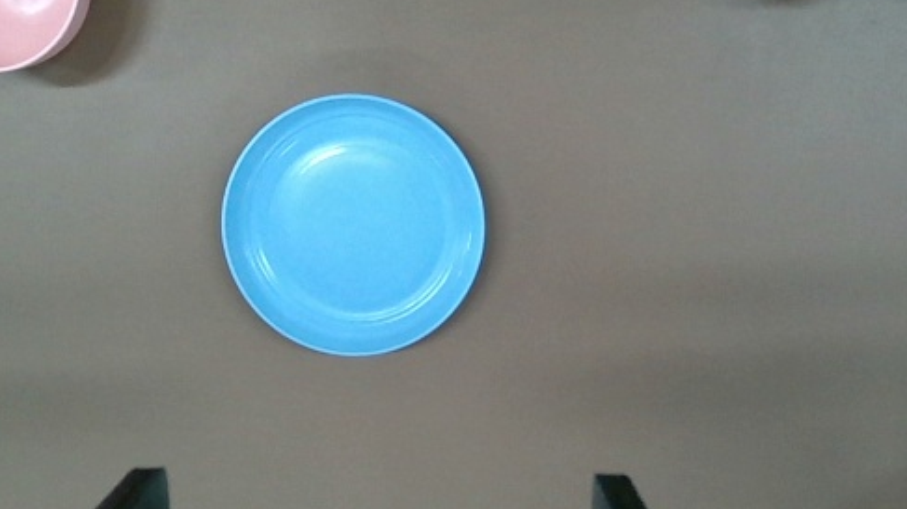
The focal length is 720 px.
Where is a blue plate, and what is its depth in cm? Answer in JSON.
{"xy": [352, 206], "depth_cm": 55.9}
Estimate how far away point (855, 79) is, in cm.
54.3
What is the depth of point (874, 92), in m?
0.544
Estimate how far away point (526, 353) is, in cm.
57.4
